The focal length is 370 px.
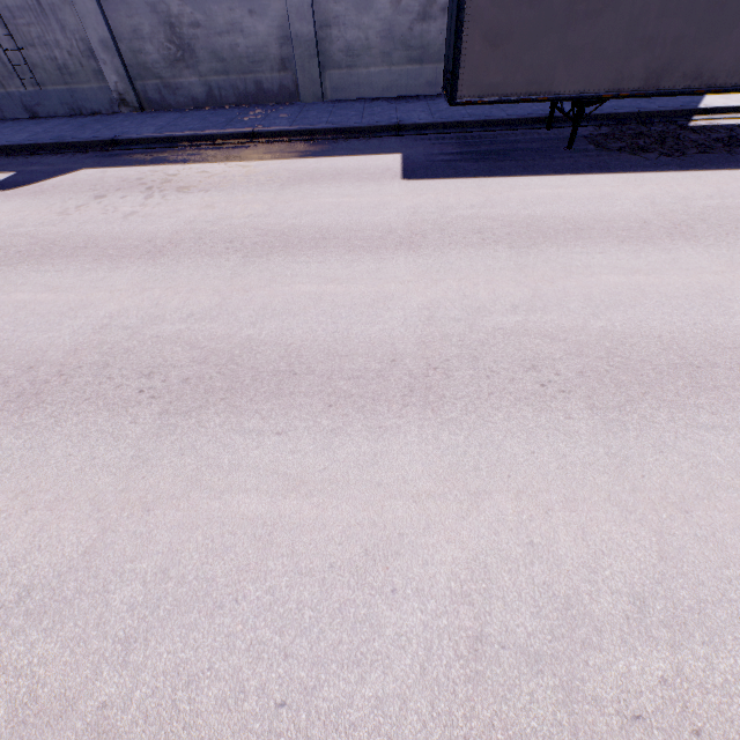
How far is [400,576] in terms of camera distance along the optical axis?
121 inches

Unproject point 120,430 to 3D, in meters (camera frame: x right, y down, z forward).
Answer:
(-2.89, 0.70, 4.29)

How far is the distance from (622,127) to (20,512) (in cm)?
1679

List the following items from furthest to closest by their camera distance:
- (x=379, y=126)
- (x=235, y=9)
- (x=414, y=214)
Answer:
(x=235, y=9) > (x=379, y=126) > (x=414, y=214)

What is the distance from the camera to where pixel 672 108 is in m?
12.1

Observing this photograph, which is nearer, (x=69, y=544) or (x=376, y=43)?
(x=69, y=544)

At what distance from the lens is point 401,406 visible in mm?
4332

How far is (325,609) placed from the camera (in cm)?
293

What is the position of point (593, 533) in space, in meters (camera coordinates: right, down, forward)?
(1.96, 1.43, 3.23)

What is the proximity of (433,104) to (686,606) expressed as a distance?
16.7 metres

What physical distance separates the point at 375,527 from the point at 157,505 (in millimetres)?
2139

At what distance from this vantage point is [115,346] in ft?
17.6

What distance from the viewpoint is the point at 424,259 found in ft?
21.9

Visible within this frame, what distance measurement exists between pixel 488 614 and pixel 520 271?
517cm

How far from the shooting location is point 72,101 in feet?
53.1

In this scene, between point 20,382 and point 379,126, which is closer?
point 20,382

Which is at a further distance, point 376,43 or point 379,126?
point 376,43

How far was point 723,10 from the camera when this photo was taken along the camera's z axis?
830cm

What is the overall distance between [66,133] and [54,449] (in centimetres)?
1604

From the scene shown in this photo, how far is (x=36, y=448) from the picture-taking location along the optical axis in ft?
13.7

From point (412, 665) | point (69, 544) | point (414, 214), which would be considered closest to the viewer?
point (412, 665)

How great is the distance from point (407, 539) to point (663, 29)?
12.6 m

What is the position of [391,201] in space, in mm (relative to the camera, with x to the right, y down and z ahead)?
(495, -3897, 8570)
